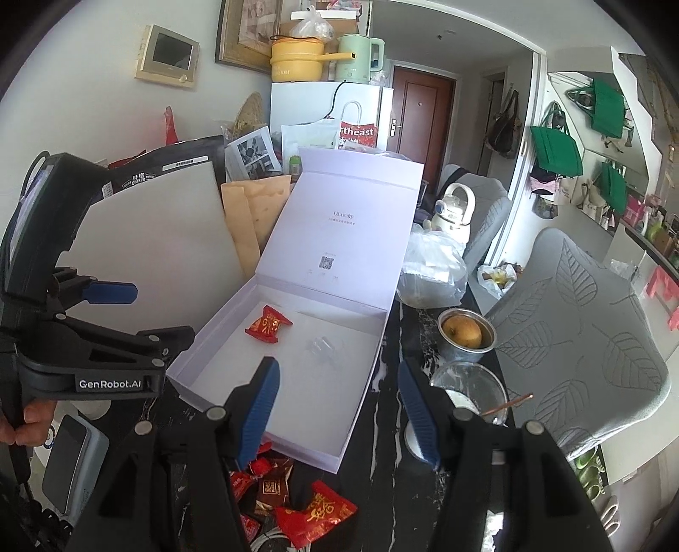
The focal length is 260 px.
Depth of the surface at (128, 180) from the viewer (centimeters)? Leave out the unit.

32.4

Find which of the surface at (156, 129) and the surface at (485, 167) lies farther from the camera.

surface at (485, 167)

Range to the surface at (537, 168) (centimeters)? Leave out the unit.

130.9

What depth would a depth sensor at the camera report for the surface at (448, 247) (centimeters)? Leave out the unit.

44.0

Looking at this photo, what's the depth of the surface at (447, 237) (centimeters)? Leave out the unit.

46.1

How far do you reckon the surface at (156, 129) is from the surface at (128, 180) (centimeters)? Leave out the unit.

23.3

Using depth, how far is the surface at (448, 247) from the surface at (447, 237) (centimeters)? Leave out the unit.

3.3

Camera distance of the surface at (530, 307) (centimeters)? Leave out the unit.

44.1

